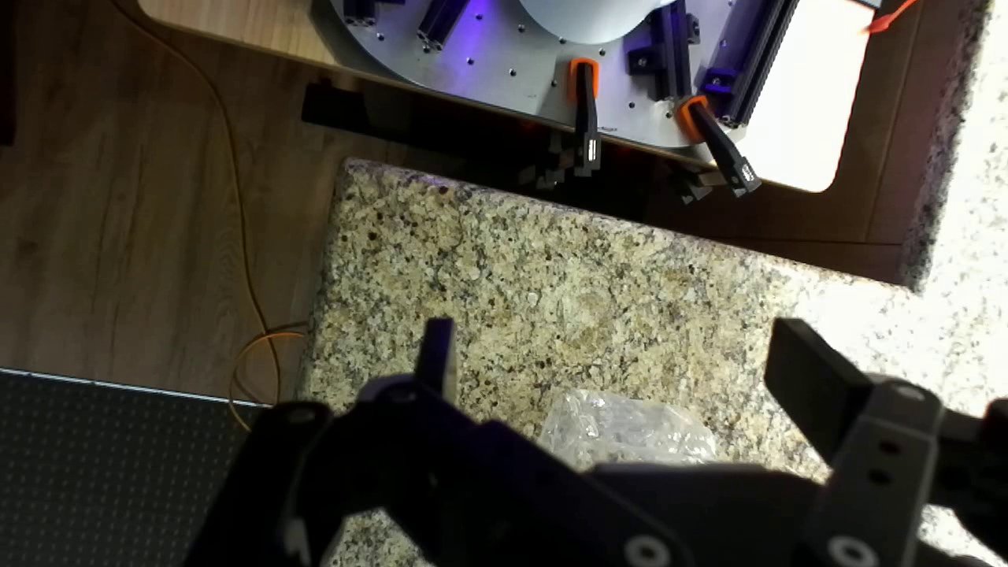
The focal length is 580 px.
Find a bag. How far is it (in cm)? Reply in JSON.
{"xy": [630, 425], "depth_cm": 47.9}
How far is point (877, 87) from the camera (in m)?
0.705
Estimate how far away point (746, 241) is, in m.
0.897
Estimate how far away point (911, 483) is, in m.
0.086
